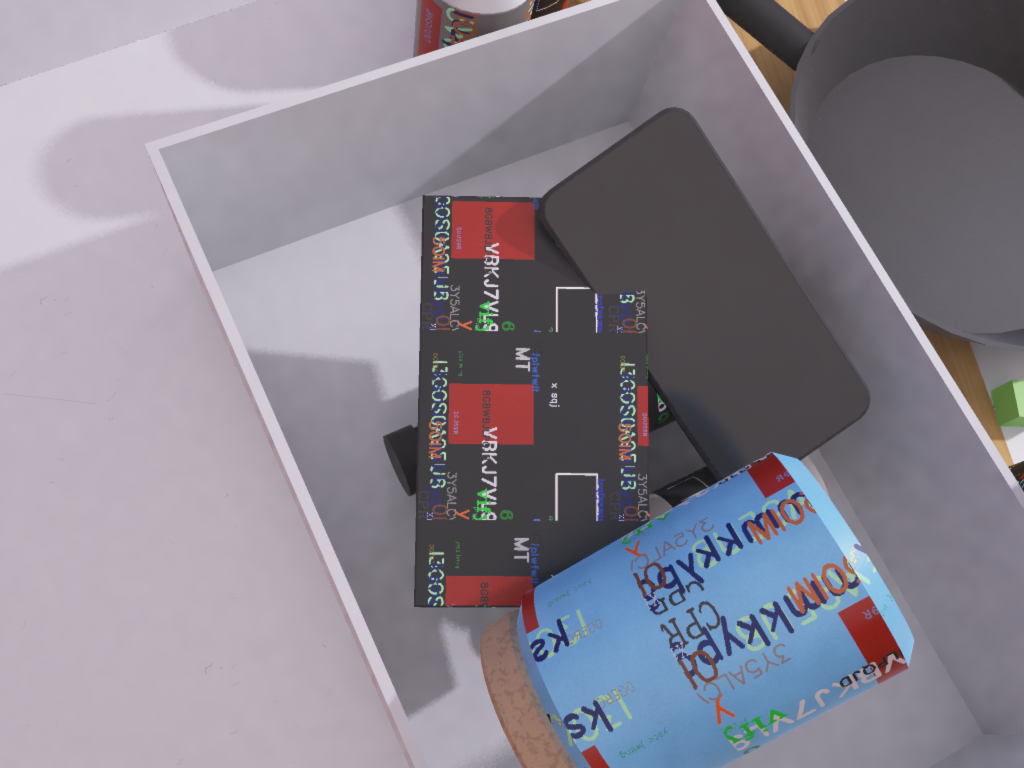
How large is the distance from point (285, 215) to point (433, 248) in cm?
12.3

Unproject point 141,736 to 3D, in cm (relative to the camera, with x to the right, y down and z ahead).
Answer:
(-16.3, 15.5, 42.4)

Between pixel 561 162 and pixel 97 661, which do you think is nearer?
pixel 97 661

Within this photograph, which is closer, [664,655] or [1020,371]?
[664,655]

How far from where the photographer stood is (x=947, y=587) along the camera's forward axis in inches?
17.83

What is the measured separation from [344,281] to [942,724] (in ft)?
1.215

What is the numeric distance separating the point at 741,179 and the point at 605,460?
0.180m

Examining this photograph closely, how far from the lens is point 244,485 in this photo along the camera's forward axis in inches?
18.31

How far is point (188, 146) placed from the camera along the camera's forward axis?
1.281 ft

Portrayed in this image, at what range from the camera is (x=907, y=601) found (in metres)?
0.488

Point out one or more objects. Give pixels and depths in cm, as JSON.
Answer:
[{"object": "jar", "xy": [697, 632], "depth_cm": 29.1}, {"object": "phone", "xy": [706, 296], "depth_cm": 39.0}]

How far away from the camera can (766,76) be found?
1.922 ft

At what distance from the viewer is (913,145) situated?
22.82 inches

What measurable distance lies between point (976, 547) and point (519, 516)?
0.677ft

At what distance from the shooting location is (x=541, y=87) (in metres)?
0.477

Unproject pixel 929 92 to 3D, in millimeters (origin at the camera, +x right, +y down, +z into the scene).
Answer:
(256, -179, 594)

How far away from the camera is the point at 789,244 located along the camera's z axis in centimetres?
46.1

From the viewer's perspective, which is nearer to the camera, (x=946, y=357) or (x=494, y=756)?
(x=494, y=756)
